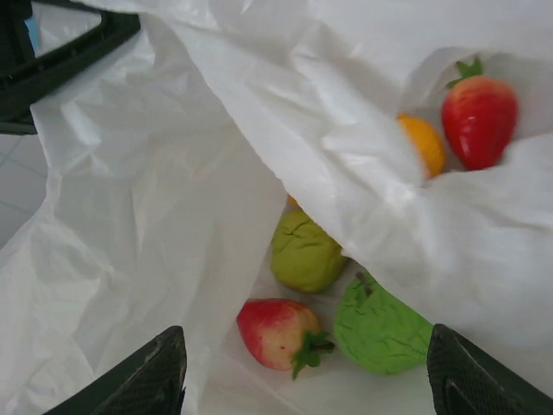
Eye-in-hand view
Input: Putting the orange at 423,143 and the yellow-green pear in a lunchbox without changing their sideways order in the image, on which side does the orange at 423,143 end up: left or right?
Output: right
Input: If you numbered the green apple and the red-and-yellow fruit at 276,332 from right to left, which would get number 1: the red-and-yellow fruit at 276,332 or the green apple?
Output: the green apple
Input: From the camera's view, if a tape measure were pulled out from the orange at 423,143 to reach the gripper, which way would it extend, left or right?
Output: left
Input: To narrow the gap between the strawberry at 478,119 and the red-and-yellow fruit at 276,332 by nudging only the red-and-yellow fruit at 276,332, which side of the red-and-yellow fruit at 276,332 do you touch, right or left, in the camera's view?
Output: left
Input: Would a hand coming straight in from the left edge of the frame pass the strawberry at 478,119's horizontal position before reaching the yellow-green pear's?
Output: no
Input: To tap the green apple on the edge nearest to the gripper, which edge should the gripper aim for, right or left as seen by the camera?
Output: left
